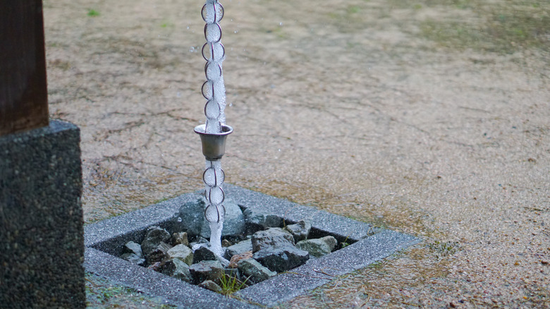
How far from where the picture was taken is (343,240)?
271 cm

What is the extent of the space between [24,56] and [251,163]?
223cm

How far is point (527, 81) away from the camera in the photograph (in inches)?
212

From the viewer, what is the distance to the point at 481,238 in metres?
2.79

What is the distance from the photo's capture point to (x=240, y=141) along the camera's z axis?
163 inches

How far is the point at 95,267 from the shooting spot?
2.36m

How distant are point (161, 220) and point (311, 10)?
5.41 meters

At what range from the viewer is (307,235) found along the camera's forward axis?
2.76 m

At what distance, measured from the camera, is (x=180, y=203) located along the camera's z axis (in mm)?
3000

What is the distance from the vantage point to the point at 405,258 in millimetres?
2541

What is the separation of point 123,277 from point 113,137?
1991 millimetres

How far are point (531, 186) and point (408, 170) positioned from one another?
2.17 ft

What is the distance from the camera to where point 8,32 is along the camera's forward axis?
62.0 inches

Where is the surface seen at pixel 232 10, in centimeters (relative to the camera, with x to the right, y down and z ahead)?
(-51, -172, 766)

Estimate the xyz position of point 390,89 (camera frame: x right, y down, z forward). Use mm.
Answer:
(934, -528, 5191)

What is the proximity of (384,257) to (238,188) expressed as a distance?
949 millimetres

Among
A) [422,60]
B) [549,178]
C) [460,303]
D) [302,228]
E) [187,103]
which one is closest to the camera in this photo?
[460,303]

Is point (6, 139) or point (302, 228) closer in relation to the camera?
point (6, 139)

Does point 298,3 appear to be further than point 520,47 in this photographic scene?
Yes

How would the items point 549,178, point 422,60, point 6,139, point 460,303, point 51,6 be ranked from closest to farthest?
point 6,139, point 460,303, point 549,178, point 422,60, point 51,6

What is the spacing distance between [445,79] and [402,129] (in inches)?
52.4

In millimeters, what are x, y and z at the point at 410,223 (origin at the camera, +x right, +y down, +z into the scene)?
(626, 317, 2955)

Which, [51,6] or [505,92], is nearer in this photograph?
[505,92]
